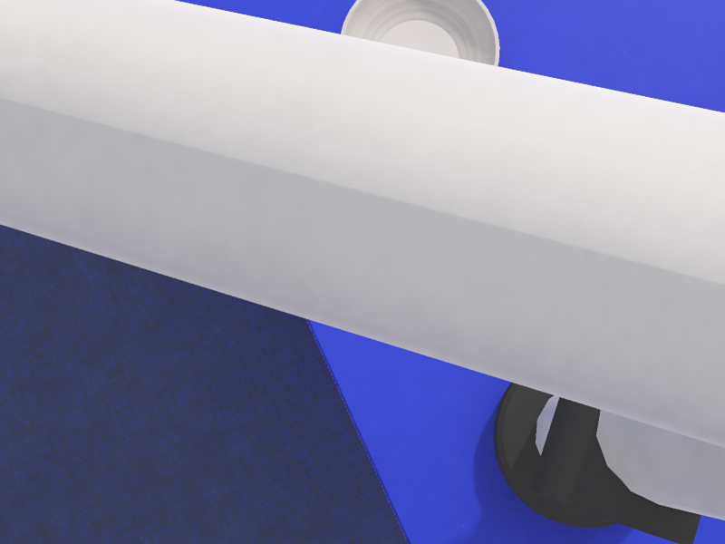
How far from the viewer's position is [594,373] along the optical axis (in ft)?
0.956

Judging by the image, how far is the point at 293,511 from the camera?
1.884 meters

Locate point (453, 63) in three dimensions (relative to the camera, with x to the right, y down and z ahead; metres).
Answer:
(0.024, -0.055, 0.322)

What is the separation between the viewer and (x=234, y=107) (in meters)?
0.319

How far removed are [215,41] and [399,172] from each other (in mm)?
71

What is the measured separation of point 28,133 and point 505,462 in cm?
64.5

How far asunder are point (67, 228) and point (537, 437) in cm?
61.8

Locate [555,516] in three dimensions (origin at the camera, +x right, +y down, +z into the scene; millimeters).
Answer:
(145, 184, 921)

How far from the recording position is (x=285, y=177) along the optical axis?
0.311m

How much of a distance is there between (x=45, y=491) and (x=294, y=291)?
1.665 meters

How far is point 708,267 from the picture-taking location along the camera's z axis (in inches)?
10.62

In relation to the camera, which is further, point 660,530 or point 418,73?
point 660,530

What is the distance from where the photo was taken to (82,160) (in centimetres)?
33.8

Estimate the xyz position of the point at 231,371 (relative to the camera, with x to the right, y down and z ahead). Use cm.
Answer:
(-20.6, 15.6, 191.6)

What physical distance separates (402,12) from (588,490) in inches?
17.94

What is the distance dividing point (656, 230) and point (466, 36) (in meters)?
0.748

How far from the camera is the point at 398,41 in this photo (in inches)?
39.63

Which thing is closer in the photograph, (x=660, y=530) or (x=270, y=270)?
(x=270, y=270)

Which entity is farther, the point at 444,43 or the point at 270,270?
the point at 444,43

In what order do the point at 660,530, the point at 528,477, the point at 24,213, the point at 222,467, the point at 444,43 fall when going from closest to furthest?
the point at 24,213
the point at 660,530
the point at 528,477
the point at 444,43
the point at 222,467

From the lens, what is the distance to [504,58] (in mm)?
1009

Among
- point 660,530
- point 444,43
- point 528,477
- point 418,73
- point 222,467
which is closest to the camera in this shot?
point 418,73

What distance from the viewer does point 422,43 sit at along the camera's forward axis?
1.006 m
